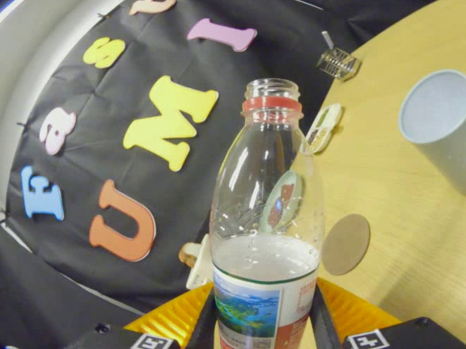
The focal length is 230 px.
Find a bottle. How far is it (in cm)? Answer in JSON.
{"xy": [268, 198], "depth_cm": 9.9}
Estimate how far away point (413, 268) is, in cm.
22.1
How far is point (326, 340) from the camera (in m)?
0.078
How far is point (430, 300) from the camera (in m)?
0.173
